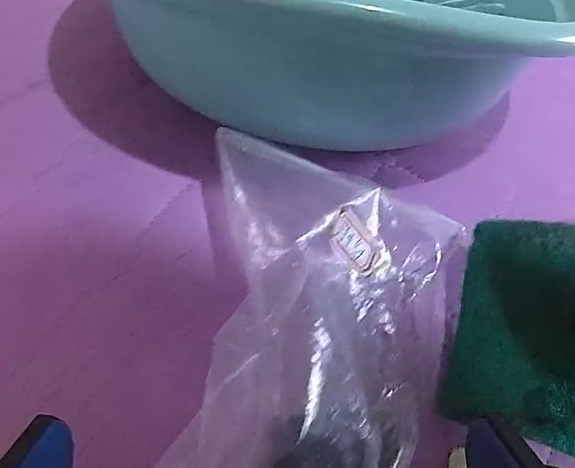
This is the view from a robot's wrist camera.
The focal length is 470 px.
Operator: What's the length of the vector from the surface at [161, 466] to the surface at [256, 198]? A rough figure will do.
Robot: roughly 9 cm
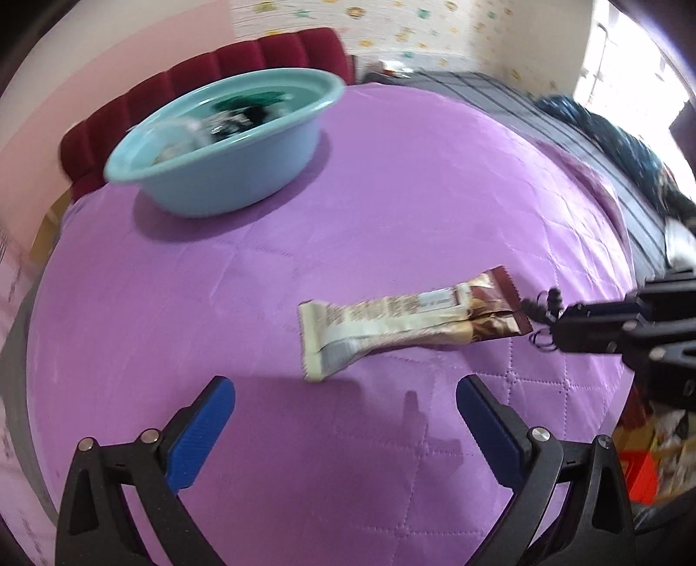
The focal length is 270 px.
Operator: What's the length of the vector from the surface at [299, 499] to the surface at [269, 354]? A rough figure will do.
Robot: roughly 10 cm
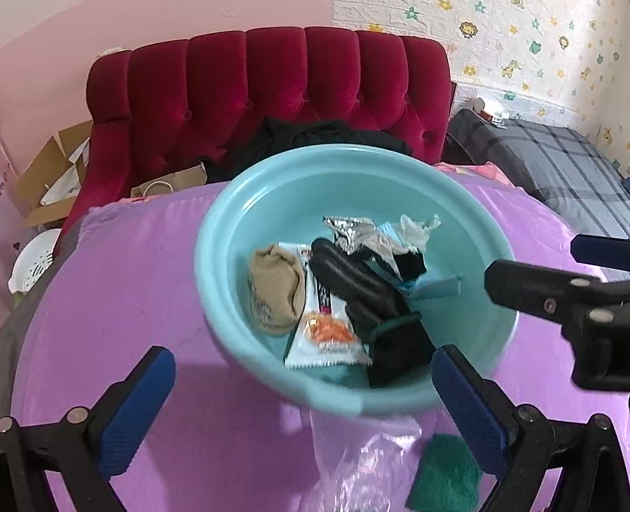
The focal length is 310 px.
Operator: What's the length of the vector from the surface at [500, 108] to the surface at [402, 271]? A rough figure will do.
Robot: roughly 133 cm
